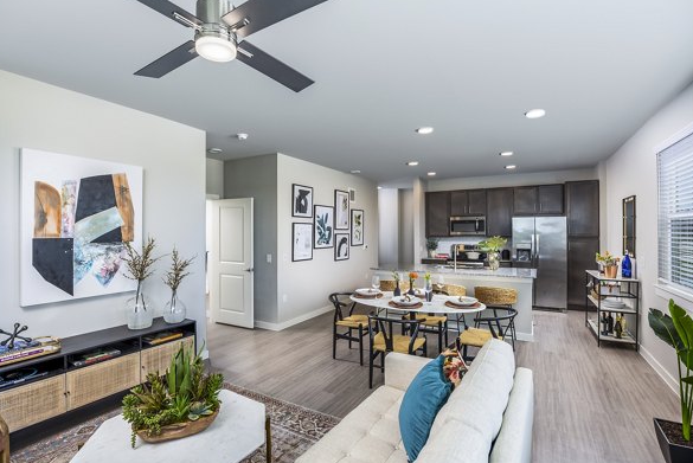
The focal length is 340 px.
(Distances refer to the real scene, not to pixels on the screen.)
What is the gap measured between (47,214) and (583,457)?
4257mm

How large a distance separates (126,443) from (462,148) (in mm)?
4720

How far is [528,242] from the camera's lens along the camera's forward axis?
6.54 m

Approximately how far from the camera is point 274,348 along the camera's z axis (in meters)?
4.34

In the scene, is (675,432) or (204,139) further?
(204,139)

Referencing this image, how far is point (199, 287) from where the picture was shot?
3.93 meters

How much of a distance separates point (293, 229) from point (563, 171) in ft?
17.5

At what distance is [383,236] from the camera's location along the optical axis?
10501 millimetres

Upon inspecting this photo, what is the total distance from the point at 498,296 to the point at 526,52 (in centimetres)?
292

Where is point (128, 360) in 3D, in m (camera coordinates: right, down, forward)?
(-1.83, 1.09, 2.88)

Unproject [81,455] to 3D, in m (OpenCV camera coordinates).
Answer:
(-1.28, 1.08, 1.65)

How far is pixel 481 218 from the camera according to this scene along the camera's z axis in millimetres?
7232

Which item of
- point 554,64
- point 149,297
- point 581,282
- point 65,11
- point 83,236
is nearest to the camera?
point 65,11

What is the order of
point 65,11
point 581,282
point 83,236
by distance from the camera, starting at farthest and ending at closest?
point 581,282, point 83,236, point 65,11

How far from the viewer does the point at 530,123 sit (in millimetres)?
3750

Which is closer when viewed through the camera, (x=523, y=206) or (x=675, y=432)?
(x=675, y=432)

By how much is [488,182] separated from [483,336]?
15.5 ft

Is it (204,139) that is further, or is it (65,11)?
(204,139)

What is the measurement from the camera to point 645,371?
11.8 feet

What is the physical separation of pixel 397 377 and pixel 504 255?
550cm

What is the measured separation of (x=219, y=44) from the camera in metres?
1.48

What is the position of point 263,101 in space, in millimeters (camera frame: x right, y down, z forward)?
(-748, -1175, 3101)

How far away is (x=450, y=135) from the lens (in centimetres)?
419
